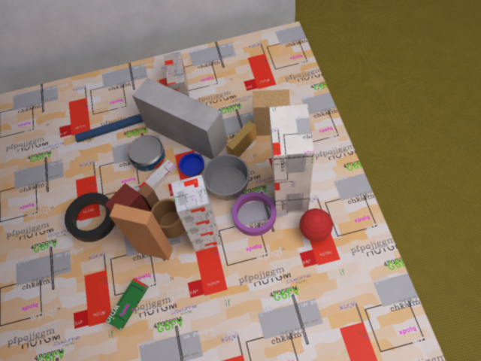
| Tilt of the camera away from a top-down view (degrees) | 29 |
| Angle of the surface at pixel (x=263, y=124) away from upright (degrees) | 0 |
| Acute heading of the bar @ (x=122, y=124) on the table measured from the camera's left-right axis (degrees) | 18 |
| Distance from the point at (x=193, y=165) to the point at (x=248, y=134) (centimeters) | 14.8 |
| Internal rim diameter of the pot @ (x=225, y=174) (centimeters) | 9.7 |
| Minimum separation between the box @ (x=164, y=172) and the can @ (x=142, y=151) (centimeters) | 0.9 |
